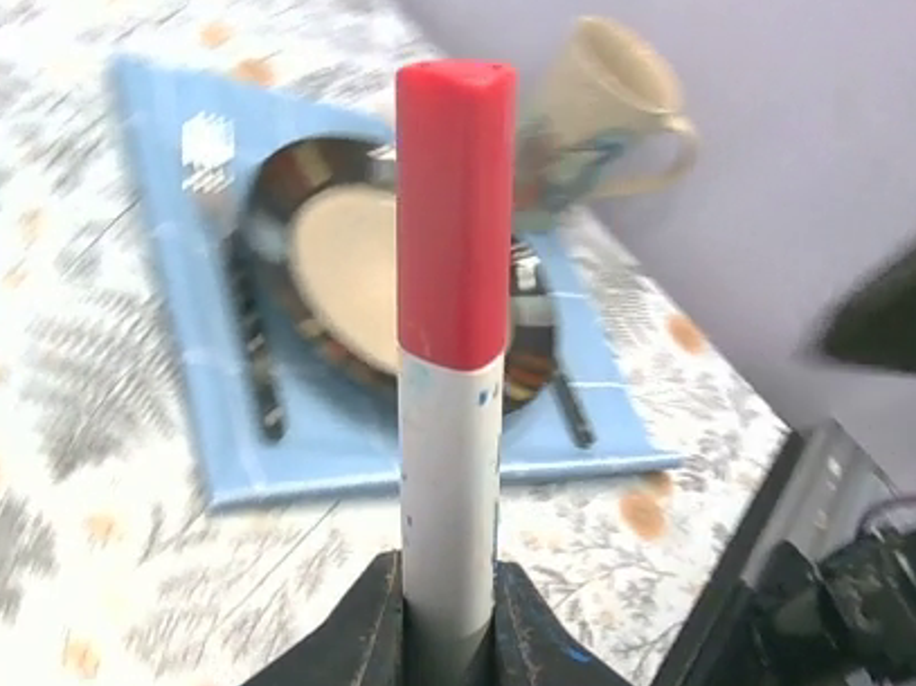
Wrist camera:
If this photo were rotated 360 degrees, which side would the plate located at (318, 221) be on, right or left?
Left.
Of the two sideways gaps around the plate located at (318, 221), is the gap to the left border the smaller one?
Yes.
